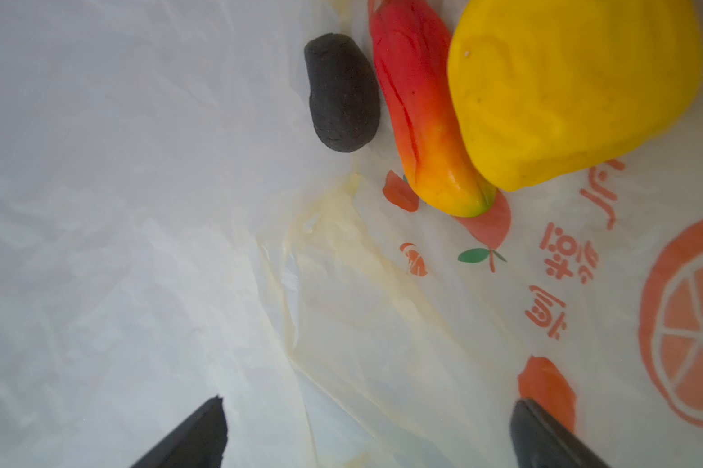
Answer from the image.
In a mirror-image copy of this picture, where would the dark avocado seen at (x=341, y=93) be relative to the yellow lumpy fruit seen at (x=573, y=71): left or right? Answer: Right.
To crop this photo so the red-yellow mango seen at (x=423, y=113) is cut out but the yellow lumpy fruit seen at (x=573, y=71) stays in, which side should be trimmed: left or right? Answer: Left.
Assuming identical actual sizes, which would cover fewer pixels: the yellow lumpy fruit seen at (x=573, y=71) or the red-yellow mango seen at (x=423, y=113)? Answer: The red-yellow mango.
